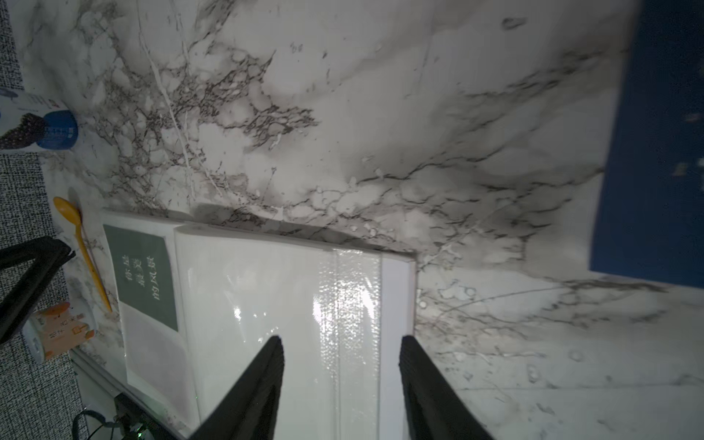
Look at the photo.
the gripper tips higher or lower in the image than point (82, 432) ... higher
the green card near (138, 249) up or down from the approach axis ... down
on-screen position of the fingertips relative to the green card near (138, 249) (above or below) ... below
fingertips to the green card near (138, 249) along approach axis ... 179 mm
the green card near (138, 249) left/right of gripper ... left
